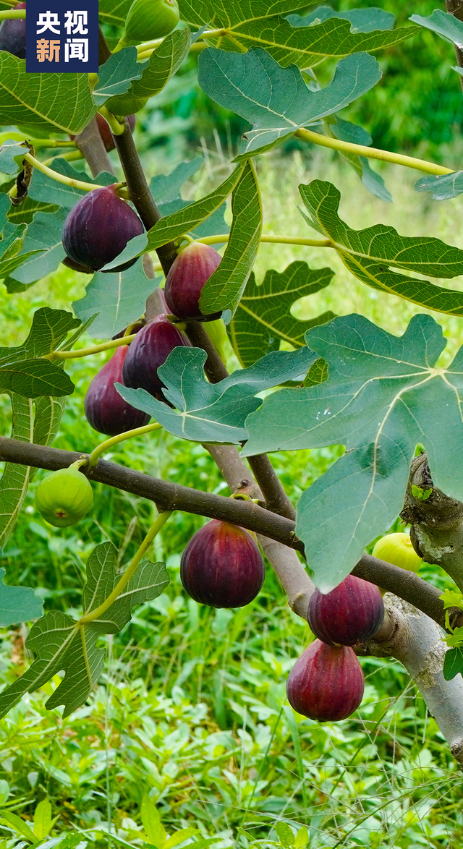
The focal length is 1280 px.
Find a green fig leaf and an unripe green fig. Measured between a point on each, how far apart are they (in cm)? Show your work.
Green fig leaf: at (215, 398), depth ≈ 68.2 cm
Unripe green fig: at (64, 497), depth ≈ 69.3 cm
Gap in the image plane ≈ 9.8 cm
Depth gap = 69.3 - 68.2 = 1.1 cm
Straight-line distance = √(gap in the image plane² + depth gap²) = √(9.8² + 1.1²) = 9.9 cm
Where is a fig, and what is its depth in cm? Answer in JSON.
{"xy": [111, 400], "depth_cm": 87.2}
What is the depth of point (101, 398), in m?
0.878
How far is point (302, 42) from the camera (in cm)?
76.1
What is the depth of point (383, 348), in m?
0.653
